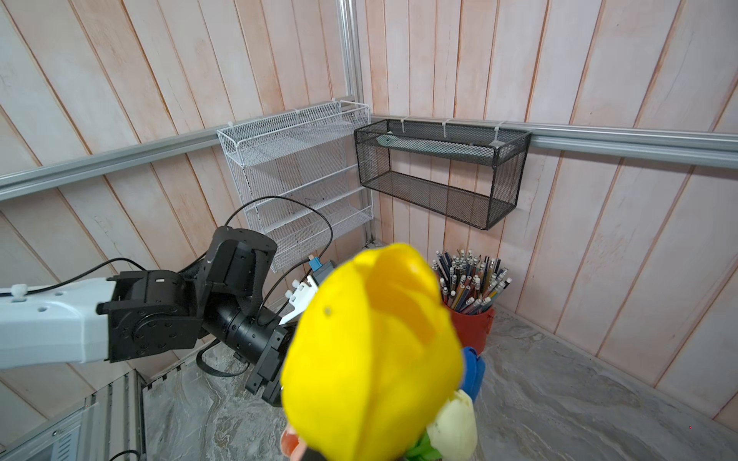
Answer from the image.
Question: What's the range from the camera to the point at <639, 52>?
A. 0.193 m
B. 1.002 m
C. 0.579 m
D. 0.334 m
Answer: D.

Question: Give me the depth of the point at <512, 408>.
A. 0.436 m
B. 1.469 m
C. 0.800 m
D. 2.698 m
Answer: A.

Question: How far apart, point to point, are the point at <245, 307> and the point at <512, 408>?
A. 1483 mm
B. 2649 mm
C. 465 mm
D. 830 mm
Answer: C.

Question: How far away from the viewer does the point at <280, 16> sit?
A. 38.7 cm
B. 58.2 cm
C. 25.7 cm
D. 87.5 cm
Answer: B.

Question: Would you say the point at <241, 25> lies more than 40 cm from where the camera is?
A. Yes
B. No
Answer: A.

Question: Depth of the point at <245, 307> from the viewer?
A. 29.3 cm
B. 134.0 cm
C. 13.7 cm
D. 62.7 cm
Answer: A.

